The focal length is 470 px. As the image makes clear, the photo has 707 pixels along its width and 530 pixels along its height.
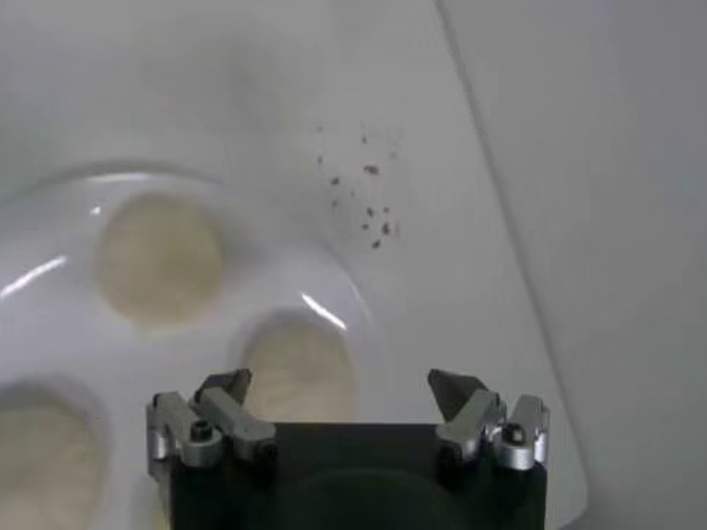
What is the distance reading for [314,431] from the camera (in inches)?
6.29

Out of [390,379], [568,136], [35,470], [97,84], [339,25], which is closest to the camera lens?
[35,470]

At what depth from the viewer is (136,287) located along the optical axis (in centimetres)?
28.5

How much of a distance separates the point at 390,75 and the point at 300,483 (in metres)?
0.36

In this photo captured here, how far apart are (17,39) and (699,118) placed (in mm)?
459

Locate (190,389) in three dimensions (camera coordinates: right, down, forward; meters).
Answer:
(-0.103, 0.078, 0.289)

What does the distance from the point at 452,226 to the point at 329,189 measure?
0.12m

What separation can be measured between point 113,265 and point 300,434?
18.8cm

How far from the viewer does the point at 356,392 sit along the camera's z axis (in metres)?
0.34

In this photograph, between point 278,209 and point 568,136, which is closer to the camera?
point 278,209

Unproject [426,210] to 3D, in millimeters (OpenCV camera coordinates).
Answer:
(60, -45, 399)

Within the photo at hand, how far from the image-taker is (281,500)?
0.417ft

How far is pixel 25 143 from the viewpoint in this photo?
274 millimetres

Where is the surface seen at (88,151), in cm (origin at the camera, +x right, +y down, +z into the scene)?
(-16.6, -7.1, 28.3)

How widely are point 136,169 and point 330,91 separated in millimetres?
168

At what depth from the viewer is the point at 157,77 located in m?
0.32

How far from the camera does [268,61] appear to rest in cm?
35.9

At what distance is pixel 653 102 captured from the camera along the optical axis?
1.214 feet

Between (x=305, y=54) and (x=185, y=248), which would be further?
(x=305, y=54)

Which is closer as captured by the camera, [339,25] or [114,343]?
[114,343]

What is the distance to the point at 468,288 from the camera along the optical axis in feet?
1.32

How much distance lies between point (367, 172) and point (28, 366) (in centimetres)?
26.8

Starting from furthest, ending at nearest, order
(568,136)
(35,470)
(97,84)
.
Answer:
(568,136), (97,84), (35,470)
